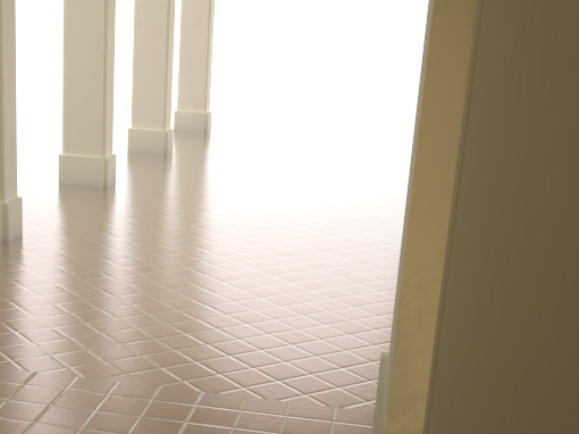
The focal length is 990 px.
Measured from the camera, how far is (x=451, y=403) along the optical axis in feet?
4.08

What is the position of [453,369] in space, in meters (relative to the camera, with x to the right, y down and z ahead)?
(0.21, 0.19, 1.27)

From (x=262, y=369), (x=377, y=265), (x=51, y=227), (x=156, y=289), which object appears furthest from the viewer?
(x=51, y=227)

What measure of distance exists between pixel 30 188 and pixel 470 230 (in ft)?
43.5

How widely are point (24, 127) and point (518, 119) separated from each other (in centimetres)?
2093

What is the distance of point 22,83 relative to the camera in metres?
33.0

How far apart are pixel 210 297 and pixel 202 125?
43.0 feet

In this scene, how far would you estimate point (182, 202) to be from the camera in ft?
44.4

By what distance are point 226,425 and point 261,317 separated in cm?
242

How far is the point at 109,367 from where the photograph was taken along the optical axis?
22.9 feet

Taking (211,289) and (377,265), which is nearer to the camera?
(211,289)

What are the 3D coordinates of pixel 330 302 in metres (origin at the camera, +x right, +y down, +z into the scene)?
(0.38, 0.78, 9.11)

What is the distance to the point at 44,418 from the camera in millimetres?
5991

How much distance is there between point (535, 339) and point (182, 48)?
70.2 ft

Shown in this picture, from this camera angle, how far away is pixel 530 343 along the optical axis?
675mm

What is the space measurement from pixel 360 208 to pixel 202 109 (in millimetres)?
8596

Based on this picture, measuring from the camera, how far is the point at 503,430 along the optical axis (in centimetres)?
75

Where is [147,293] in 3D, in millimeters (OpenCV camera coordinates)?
(-1294, 693, 8975)

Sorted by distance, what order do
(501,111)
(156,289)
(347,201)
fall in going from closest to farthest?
(501,111), (156,289), (347,201)

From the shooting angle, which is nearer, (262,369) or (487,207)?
(487,207)

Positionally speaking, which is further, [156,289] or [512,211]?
[156,289]

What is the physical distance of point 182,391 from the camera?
6.64 m

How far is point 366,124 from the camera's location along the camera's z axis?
2561 centimetres
